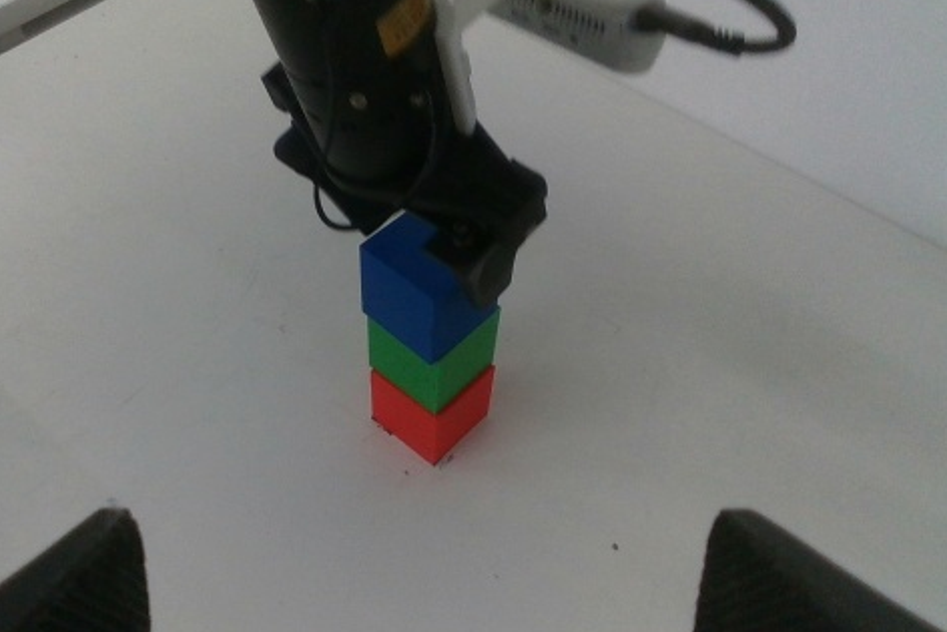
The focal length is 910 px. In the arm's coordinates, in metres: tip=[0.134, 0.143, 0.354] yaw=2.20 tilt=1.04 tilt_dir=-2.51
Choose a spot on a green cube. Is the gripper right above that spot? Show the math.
Green cube: pixel (434, 382)
Spot straight below the gripper: below the picture
Error right in the picture ≈ 0.023 m
Error up in the picture ≈ 0.226 m
Picture right, in the arm's axes = (cos(yaw), sin(yaw)) = (cos(2.20), sin(2.20)) = (-0.589, 0.808)
Picture up, in the arm's axes = (-sin(yaw), cos(yaw)) = (-0.808, -0.589)
Move = error right * picture right + error up * picture up = 0.023 * (-0.589, 0.808) + 0.226 * (-0.808, -0.589) = (-0.196, -0.115) m
Target = tip + move = (0.134, 0.143) + (-0.196, -0.115) = (-0.062, 0.028) m
Length of the move = sqrt((-0.196)^2 + (-0.115)^2) = 0.227 m
Lined up (within 0.02 m)? 0.227 >= 0.02, so no
